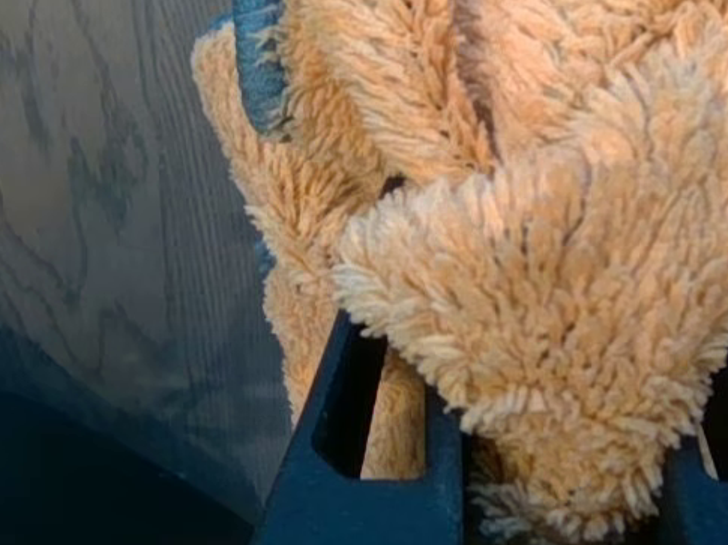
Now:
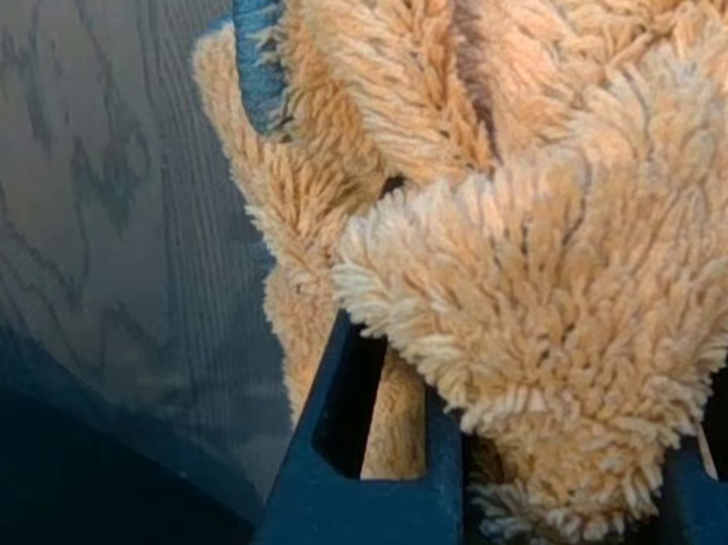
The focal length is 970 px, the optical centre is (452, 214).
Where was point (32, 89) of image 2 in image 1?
[29, 90]
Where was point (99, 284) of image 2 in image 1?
[97, 285]
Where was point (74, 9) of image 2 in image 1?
[71, 10]
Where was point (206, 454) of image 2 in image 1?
[205, 454]
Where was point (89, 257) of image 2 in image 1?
[87, 258]
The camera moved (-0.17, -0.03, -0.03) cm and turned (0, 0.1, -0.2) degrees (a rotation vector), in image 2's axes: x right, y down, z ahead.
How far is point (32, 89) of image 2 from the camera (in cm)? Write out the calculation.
Match in image 1: (29, 90)
Lens distortion: small
Without the rotation = (29, 90) rotated by (0, -0.1, 0.2) degrees = (27, 88)
Parallax in x = 27 − 32 = -5 px, too small to triangulate
Estimated depth ≈ 42.3 cm
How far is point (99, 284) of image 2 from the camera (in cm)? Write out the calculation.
Match in image 1: (97, 285)
Lens distortion: small
Without the rotation = (97, 285) rotated by (0, -0.1, 0.2) degrees = (95, 284)
Parallax in x = 95 − 99 = -4 px, too small to triangulate
Estimated depth ≈ 45.9 cm
